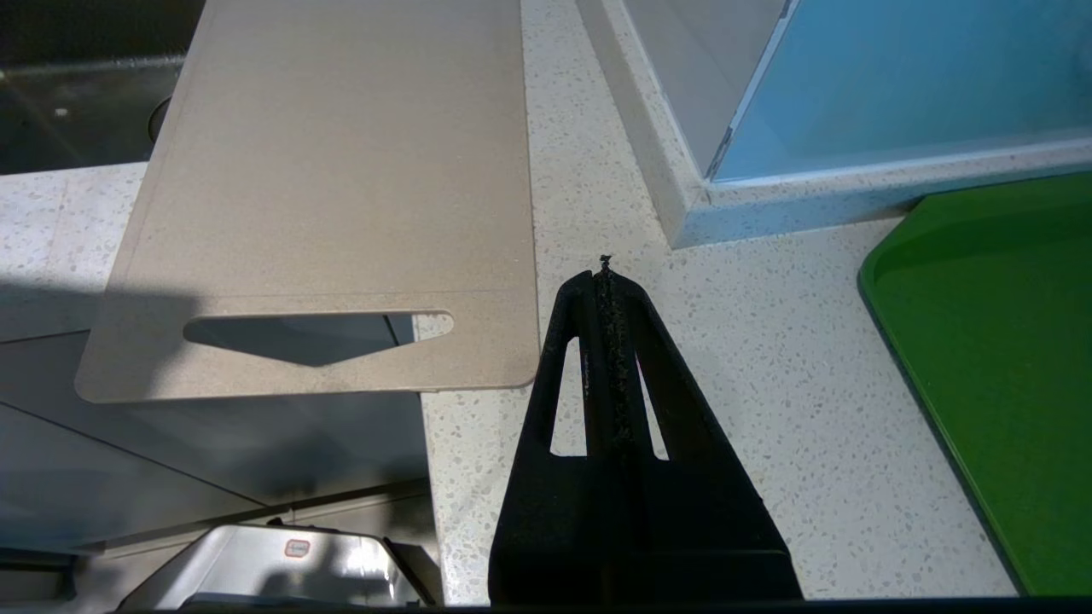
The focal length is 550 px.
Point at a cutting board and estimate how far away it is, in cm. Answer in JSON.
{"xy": [340, 162], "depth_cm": 38.0}
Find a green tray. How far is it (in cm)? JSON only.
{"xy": [997, 357], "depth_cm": 34.1}
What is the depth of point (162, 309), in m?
0.322
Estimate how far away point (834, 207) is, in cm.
36.2
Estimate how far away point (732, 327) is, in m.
0.341
